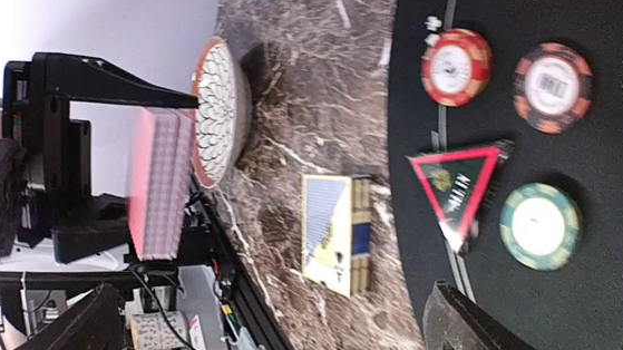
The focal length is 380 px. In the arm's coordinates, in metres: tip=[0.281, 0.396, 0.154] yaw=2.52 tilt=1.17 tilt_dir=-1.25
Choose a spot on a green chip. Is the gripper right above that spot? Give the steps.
Green chip: pixel (539, 216)
Spot straight below the gripper: (513, 242)
Offset right in the picture: about 0.015 m
Offset up in the picture: about 0.013 m
Picture right, in the arm's axes = (cos(yaw), sin(yaw)) = (cos(2.52), sin(2.52)) = (-0.813, 0.582)
Picture up, in the arm's axes = (-sin(yaw), cos(yaw)) = (-0.582, -0.813)
Move = offset right * picture right + offset up * picture up = 0.015 * (-0.813, 0.582) + 0.013 * (-0.582, -0.813) = (-0.020, -0.002) m
Target = tip + move = (0.281, 0.396) + (-0.020, -0.002) = (0.261, 0.394) m
Length of the move = sqrt((-0.020)^2 + (-0.002)^2) = 0.02010 m
Lined up (within 0.02 m)? 0.02010 >= 0.02, so no
